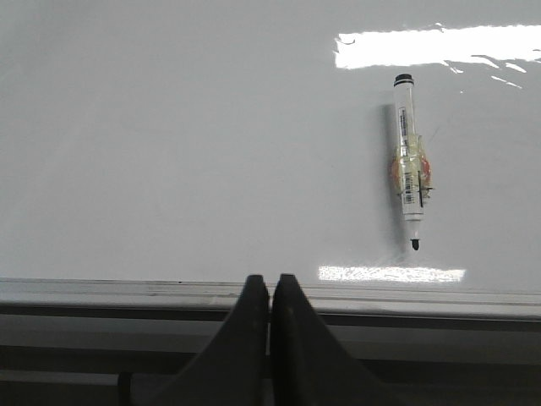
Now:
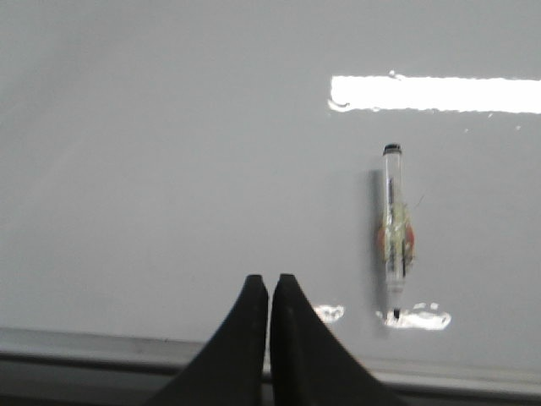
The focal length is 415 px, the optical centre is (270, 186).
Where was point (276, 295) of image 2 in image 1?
on the gripper
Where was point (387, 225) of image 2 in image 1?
[401, 157]
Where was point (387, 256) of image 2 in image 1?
[403, 188]
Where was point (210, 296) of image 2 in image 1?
[222, 237]
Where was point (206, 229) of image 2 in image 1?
[215, 173]
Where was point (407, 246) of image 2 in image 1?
[423, 177]
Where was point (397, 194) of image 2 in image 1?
[411, 124]
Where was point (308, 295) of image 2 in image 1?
[323, 232]
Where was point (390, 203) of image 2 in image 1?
[404, 135]
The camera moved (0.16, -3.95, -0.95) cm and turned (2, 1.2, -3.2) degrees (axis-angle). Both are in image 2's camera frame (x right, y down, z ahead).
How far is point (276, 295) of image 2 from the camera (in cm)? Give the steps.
Same point in image 1: it moves with the camera, so can't triangulate
Estimated depth ≈ 10.2 cm
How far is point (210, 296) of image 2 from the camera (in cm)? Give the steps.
Same point in image 1: (222, 237)
Lens distortion: small
Corrected for the turn = (222, 237) rotated by (-2, -1.2, 3.2) degrees = (210, 249)
Parallax in y = 249 - 296 = -47 px
Pixels from centre = 249 - 186 = 63 px
Depth = (focal length · move down - pixels from centre · move ahead) / parallax = (415 · (-3.95) - 63 · (-0.95)) / (-47) = (-1639.25 - (-59.85)) / (-47) = -1579.4 / (-47) = 33.6 cm
